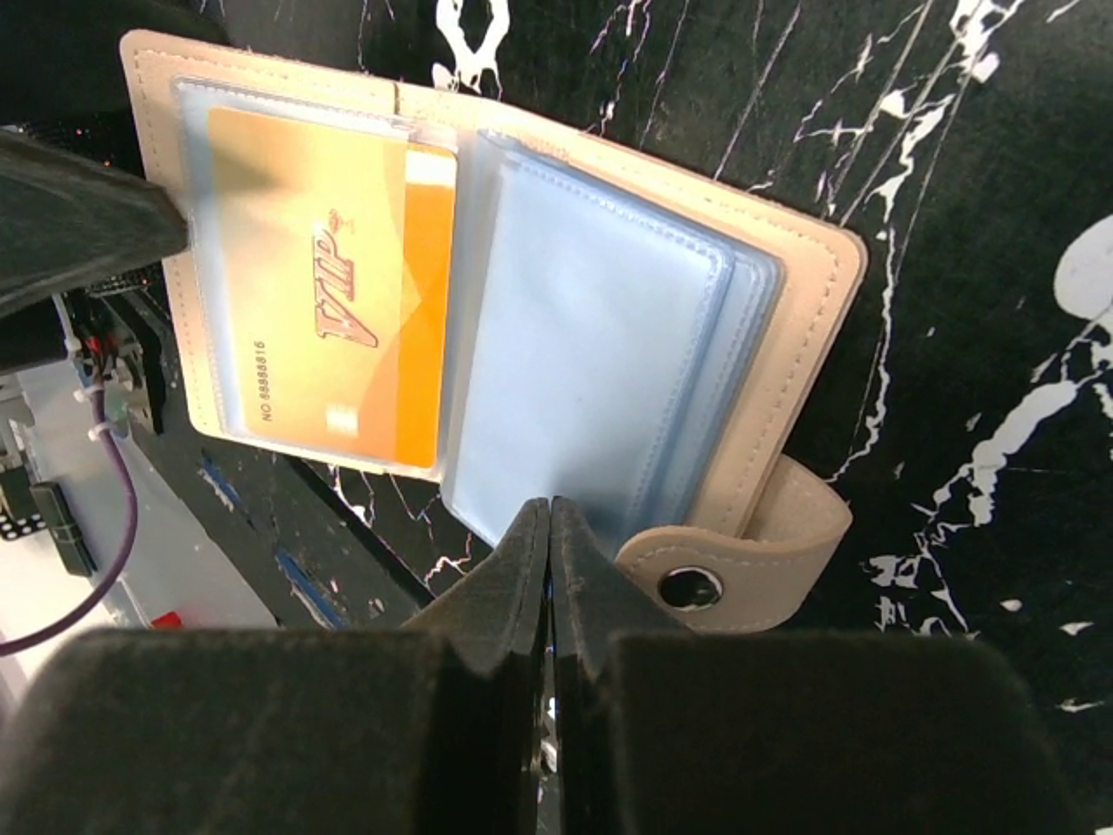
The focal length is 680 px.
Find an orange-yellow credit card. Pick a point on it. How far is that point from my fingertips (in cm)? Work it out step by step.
Where the fingertips would meet: at (550, 515), depth ~ 14.9 cm
Orange-yellow credit card: at (334, 213), depth ~ 15.1 cm
Ahead = object depth - fingertip depth = 15.1 - 14.9 = 0.2 cm
Right of the fingertips ~ -4.8 cm
Down from the fingertips ~ -6.7 cm
Straight-line distance = sqrt(ahead**2 + right**2 + down**2) = sqrt(0.2**2 + (-4.8)**2 + (-6.7)**2) = 8.2 cm
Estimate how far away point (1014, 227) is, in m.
0.09
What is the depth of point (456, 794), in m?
0.04
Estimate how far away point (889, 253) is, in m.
0.10
